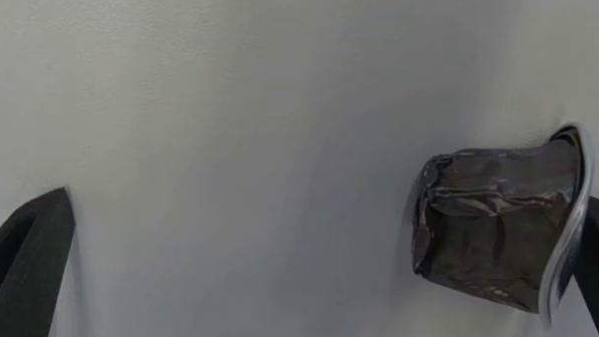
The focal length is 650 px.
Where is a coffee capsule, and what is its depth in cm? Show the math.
Position in the image: (498, 218)
Edge pixels: (418, 178), (581, 229)
Size in pixels = √((581 - 418)² + (229 - 178)²) = 171 px
Real size ≈ 3.0 cm
Distance from the camera = focal length × real size / size in pixels = 650 × 3.0 / 171 = 11.4 cm
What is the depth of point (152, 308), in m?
0.140
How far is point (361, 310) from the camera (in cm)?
14.0
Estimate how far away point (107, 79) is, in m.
0.113
